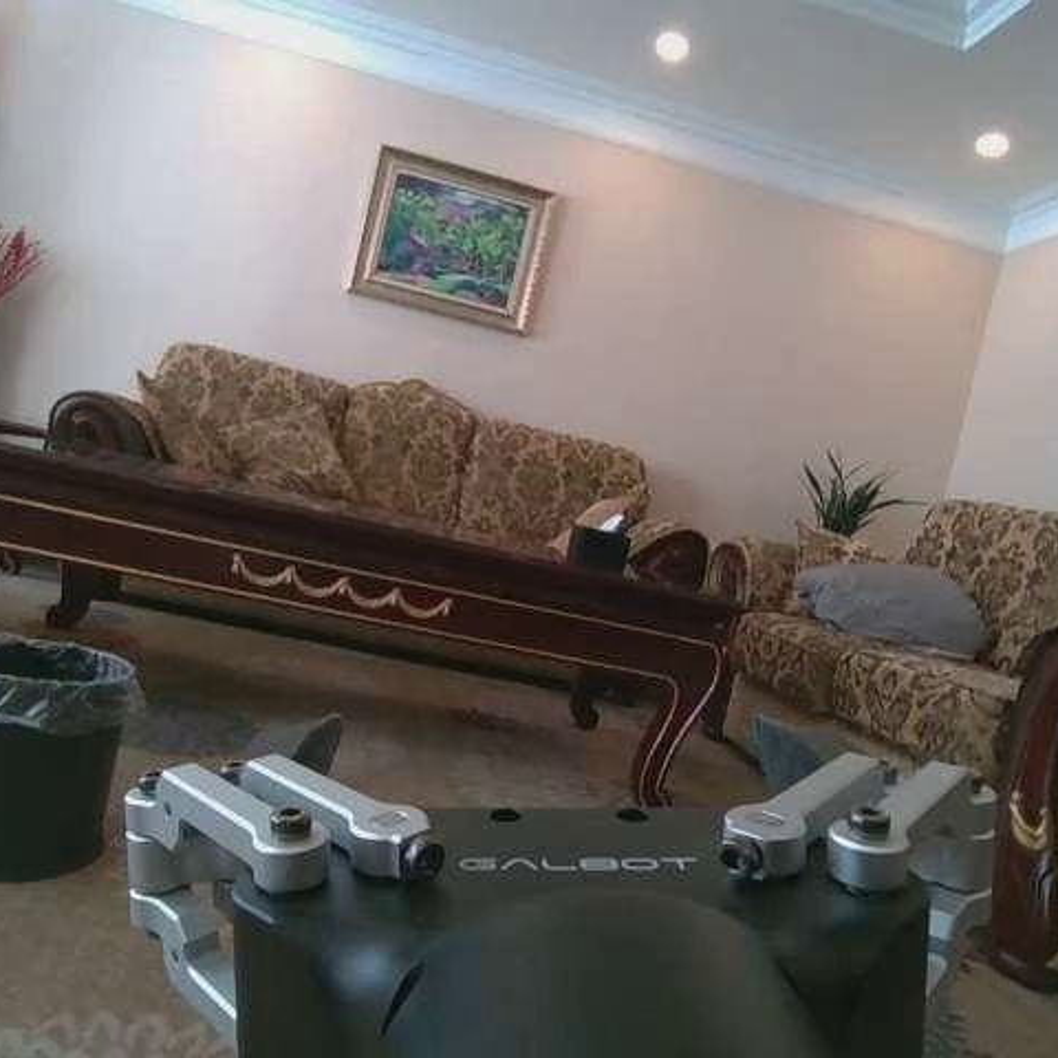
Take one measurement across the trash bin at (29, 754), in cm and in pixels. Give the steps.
Real size ≈ 34.0 cm
Edges: (26, 881), (33, 639)
Size in the image = √((33 − 26)² + (881 − 639)²) = 242 px
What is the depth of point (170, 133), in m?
3.611
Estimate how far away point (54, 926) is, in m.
1.019
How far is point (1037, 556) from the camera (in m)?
2.422
